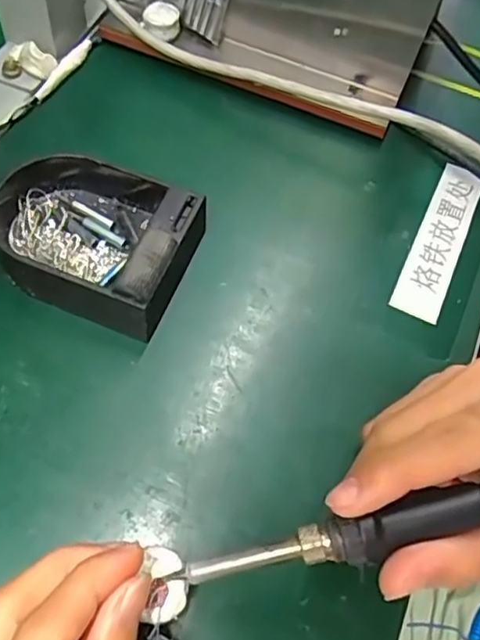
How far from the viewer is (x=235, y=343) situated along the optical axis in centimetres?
31.1

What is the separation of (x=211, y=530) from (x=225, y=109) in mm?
270

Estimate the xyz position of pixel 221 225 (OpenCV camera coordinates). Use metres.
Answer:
(-0.011, -0.055, 0.356)

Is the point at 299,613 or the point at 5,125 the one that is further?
the point at 5,125

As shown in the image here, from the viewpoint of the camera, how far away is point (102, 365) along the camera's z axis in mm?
299

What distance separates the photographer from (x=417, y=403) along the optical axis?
0.817 ft

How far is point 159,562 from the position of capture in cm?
23.5

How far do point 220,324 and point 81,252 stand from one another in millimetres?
81

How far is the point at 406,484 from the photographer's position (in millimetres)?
218

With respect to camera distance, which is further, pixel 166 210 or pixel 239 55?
pixel 239 55

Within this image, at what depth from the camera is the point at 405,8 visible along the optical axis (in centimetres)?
37.4

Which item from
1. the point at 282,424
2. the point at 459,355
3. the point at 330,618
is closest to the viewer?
the point at 330,618

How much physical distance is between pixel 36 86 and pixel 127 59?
0.07 meters

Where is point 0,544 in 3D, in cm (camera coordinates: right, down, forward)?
(-10.0, 9.4, 25.5)

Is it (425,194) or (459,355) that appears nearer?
(459,355)

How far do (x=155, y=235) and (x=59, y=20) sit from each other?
189mm

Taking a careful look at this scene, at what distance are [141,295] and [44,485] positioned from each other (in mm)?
94

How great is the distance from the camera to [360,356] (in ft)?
1.03

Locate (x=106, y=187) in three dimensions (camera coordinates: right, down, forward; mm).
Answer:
(-76, -75, 343)

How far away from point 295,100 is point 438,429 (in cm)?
23.8

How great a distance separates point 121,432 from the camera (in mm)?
284

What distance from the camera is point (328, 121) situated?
39.2 centimetres

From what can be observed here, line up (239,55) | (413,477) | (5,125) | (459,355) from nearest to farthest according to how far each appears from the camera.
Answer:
1. (413,477)
2. (459,355)
3. (5,125)
4. (239,55)
